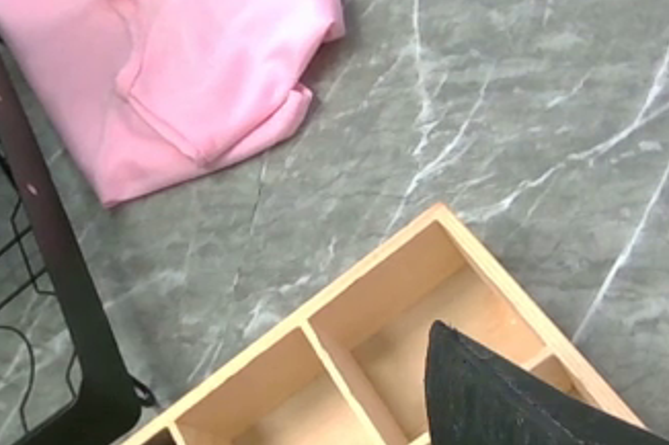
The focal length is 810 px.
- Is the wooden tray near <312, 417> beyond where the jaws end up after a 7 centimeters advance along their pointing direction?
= Yep.
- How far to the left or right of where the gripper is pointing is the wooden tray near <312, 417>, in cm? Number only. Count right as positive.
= 5.0
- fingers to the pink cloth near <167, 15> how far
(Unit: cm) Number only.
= 41.6
